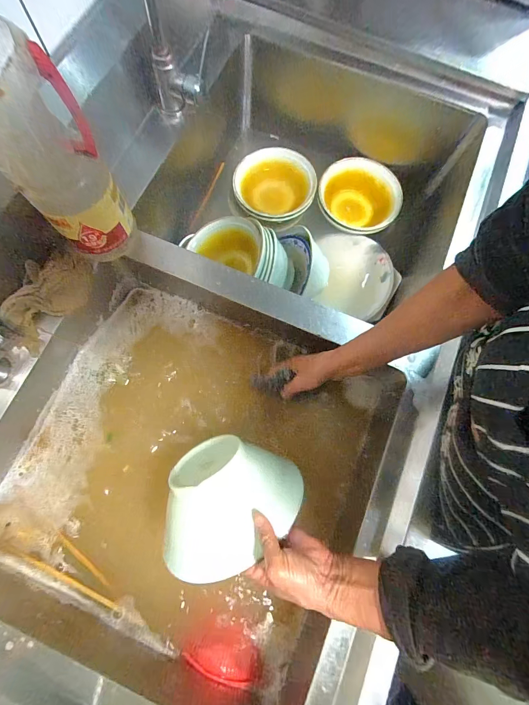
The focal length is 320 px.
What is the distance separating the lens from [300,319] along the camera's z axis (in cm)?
49.8

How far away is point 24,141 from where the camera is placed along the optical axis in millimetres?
299

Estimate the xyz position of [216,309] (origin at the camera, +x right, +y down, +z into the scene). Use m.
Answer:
(-0.092, -0.078, 0.594)

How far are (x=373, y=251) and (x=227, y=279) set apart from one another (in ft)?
1.425

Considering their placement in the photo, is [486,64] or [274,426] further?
[486,64]

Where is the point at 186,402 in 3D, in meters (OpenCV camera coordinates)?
(-0.138, 0.089, 0.551)

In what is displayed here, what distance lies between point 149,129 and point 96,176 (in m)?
0.293

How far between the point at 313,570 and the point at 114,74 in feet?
2.497

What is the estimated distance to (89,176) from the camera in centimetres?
38.2

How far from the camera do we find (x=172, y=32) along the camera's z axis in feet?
1.970

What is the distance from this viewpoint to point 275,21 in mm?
647

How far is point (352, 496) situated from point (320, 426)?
0.387 ft

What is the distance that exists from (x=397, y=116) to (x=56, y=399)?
3.511 ft

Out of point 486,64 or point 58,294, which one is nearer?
point 58,294

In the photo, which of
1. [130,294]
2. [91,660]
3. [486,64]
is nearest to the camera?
[91,660]

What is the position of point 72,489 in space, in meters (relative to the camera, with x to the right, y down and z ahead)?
(-0.310, 0.223, 0.493)

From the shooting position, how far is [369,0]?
676 mm

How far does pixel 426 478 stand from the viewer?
0.445 meters

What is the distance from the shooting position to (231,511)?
36.7 cm

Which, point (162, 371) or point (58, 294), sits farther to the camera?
point (162, 371)

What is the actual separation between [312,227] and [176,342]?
443 millimetres

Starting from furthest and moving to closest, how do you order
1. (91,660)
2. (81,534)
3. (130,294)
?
1. (130,294)
2. (81,534)
3. (91,660)

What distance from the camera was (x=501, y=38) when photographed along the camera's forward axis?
2.187 feet
